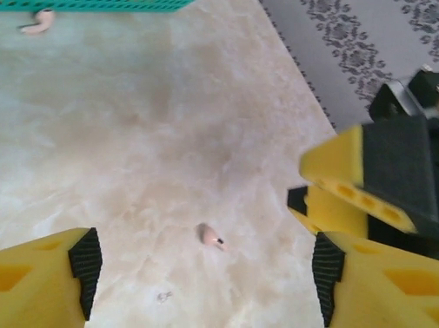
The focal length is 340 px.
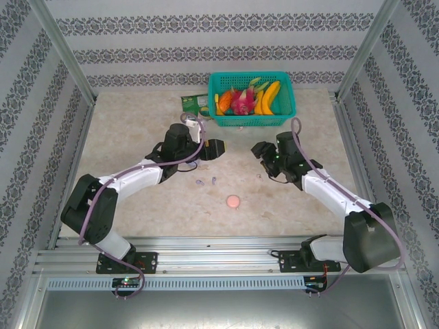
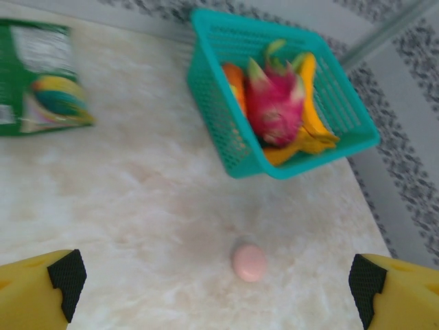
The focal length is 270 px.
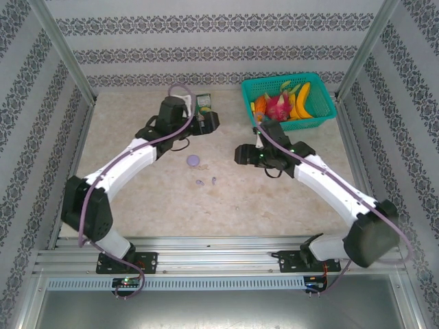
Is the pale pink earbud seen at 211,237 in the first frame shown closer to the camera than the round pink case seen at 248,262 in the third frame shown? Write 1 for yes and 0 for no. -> 1
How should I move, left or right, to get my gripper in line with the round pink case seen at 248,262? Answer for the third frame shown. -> Right
